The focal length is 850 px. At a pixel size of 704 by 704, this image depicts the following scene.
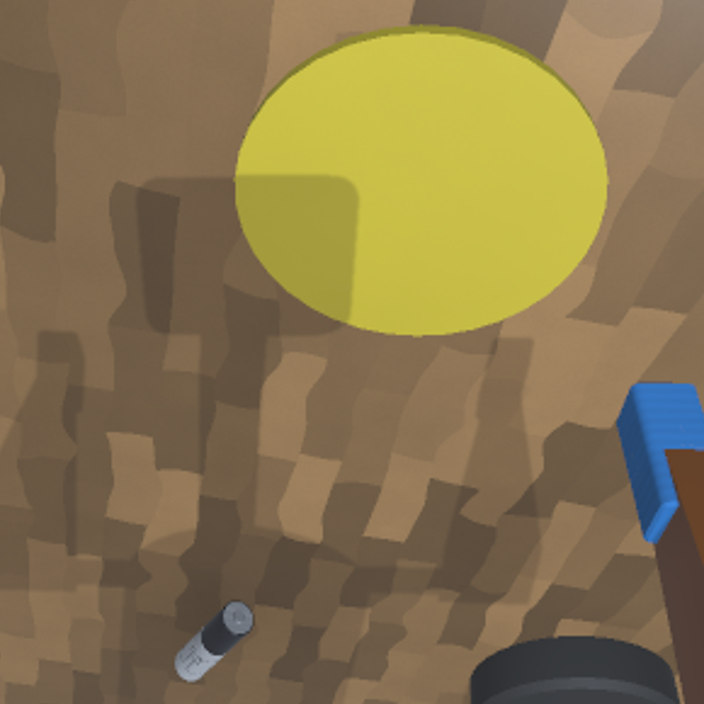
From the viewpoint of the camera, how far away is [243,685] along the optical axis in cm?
42.0

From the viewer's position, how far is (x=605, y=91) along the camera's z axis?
18.6cm

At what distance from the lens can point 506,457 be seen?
285mm

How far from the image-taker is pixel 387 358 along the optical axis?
0.832ft

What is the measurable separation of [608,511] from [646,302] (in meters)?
0.099

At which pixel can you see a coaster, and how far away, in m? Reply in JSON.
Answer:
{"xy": [421, 180], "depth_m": 0.202}

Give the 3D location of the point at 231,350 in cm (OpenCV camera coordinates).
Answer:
(-3.6, -0.1, 25.5)

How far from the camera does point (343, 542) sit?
0.327m

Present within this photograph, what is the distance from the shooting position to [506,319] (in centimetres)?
23.9

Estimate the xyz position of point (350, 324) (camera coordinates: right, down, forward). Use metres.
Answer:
(0.000, -0.008, 0.238)

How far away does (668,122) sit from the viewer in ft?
0.626

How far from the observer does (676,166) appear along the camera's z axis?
199mm

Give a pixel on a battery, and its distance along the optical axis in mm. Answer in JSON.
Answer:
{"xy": [214, 639], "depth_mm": 360}
